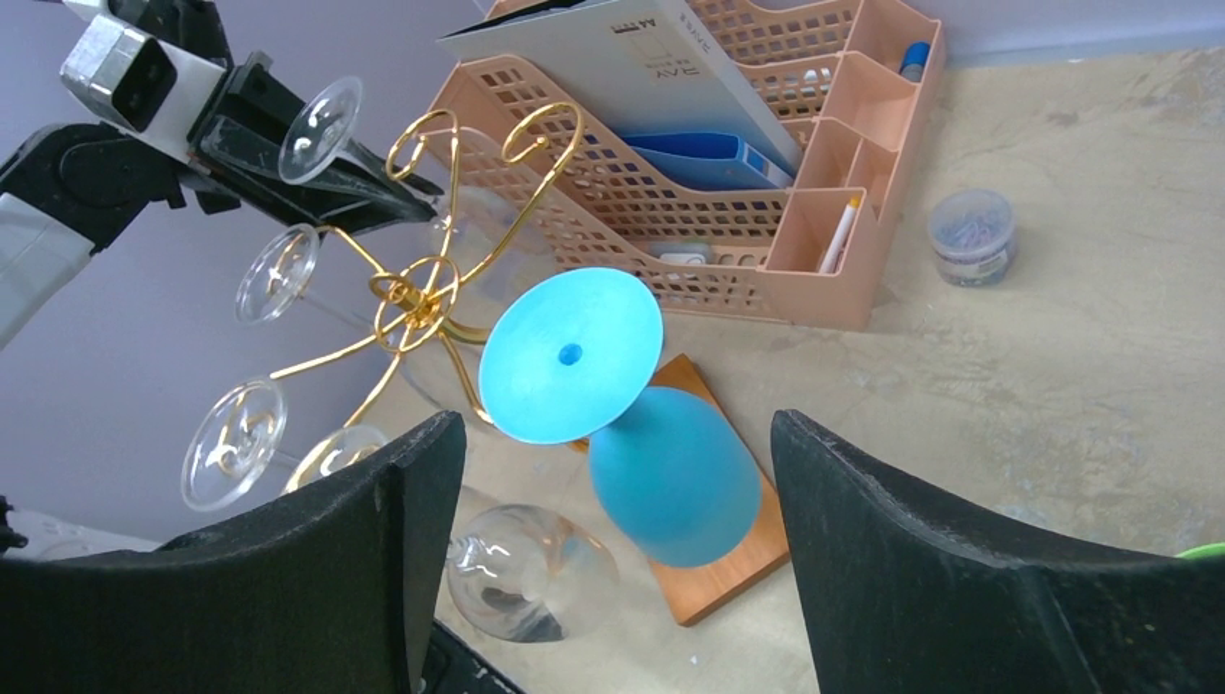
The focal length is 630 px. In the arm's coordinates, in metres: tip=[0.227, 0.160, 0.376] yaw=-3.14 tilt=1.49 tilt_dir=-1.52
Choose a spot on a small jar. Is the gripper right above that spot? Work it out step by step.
Small jar: at (971, 223)
Going straight down, the gripper lands at: (910, 643)
Offset right in the image ≈ 0.121 m
Offset up in the image ≈ 0.280 m
Image right, in the arm's axes = (cos(yaw), sin(yaw)) = (cos(-3.14), sin(-3.14)) = (-1.000, -0.002)
Image up, in the arm's axes = (-sin(yaw), cos(yaw)) = (0.002, -1.000)
Move = offset right × image right + offset up × image up = 0.121 × (-1.000, -0.002) + 0.280 × (0.002, -1.000) = (-0.120, -0.280) m
Target = tip + move = (0.227, 0.160) + (-0.120, -0.280) = (0.107, -0.120) m
Distance to move = √((-0.120)² + (-0.280)²) = 0.305 m
Lined up (within 0.02 m)? 0.305 ≥ 0.02, so no
